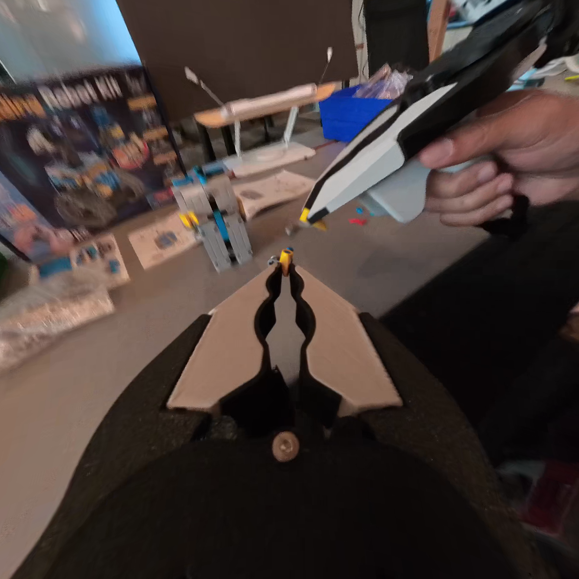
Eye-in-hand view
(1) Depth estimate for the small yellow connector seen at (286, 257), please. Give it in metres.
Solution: approx. 0.149 meters
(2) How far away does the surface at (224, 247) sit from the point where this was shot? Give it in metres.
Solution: approx. 0.322 meters
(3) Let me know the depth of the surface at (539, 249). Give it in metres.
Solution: approx. 0.259 meters
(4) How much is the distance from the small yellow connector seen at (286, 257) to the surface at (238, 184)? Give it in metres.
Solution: approx. 0.484 meters
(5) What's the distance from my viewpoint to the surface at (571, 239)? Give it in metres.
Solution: approx. 0.263 meters
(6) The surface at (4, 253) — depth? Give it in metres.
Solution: approx. 0.458 meters
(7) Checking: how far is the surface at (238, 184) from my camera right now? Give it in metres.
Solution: approx. 0.562 meters
